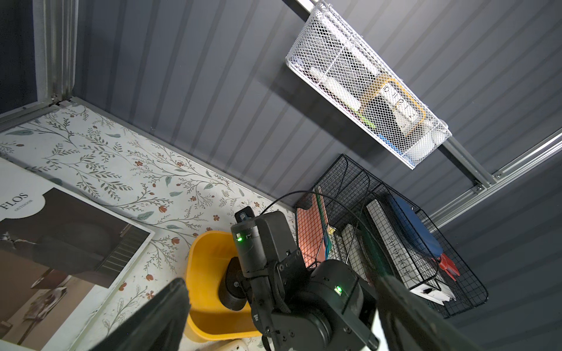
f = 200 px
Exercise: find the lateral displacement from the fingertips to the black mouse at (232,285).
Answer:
3.4 in to the left.
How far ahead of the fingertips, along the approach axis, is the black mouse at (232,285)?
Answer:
6.9 in.
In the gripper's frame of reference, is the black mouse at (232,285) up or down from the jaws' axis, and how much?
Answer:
9.6 in down.
